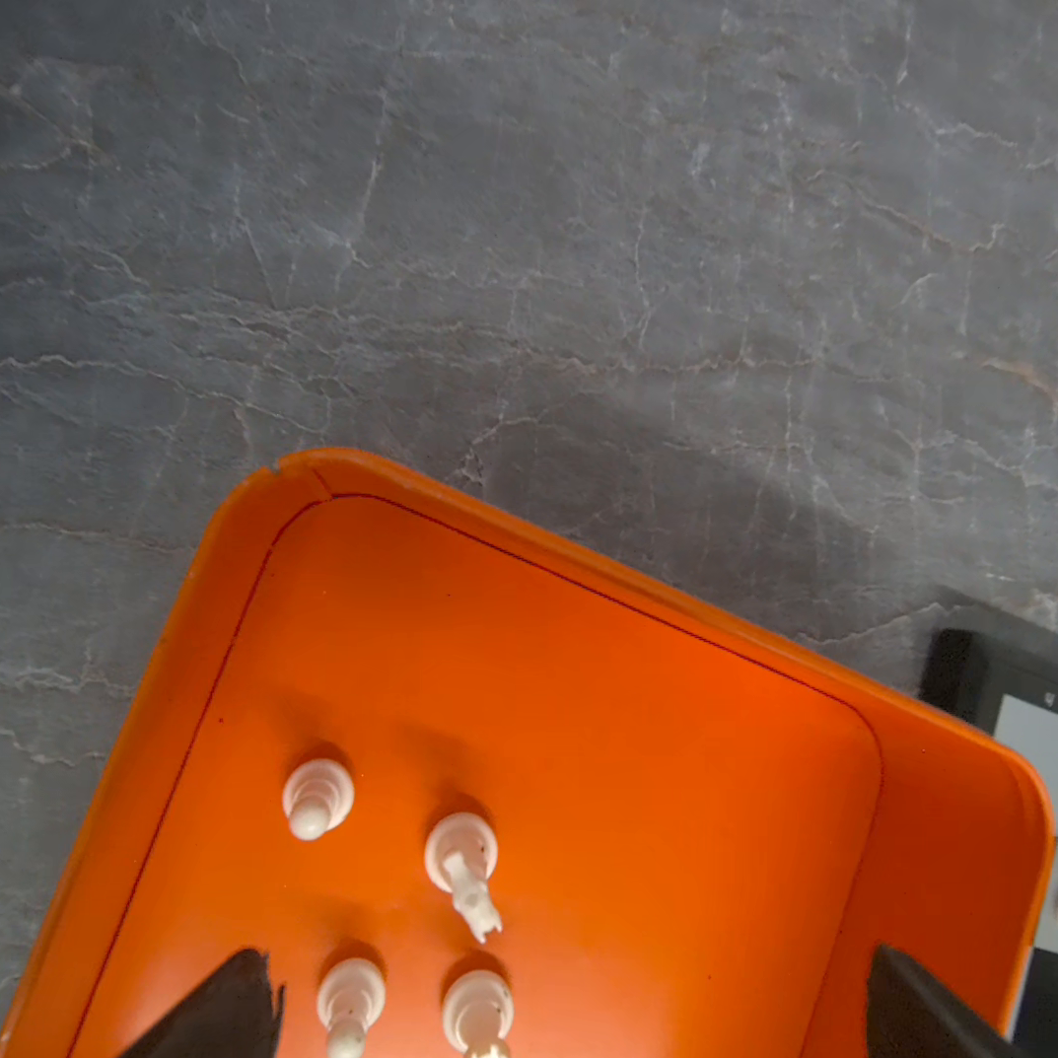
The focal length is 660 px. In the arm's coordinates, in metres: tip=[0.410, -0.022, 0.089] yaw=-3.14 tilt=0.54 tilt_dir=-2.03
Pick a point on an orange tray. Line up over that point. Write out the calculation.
Orange tray: pixel (746, 819)
Where the gripper would land: (492, 824)
Offset right in the image ≈ 0.073 m
Offset up in the image ≈ -0.006 m
Image right, in the arm's axes = (cos(yaw), sin(yaw)) = (cos(-3.14), sin(-3.14)) = (-1.000, -0.002)
Image up, in the arm's axes = (-sin(yaw), cos(yaw)) = (0.002, -1.000)
Move = offset right × image right + offset up × image up = 0.073 × (-1.000, -0.002) + (-0.006) × (0.002, -1.000) = (-0.073, 0.006) m
Target = tip + move = (0.410, -0.022) + (-0.073, 0.006) = (0.337, -0.016) m
Distance to move = √((-0.073)² + 0.006²) = 0.073 m
Lined up to begin with (within 0.02 m)? 0.073 ≥ 0.02, so no
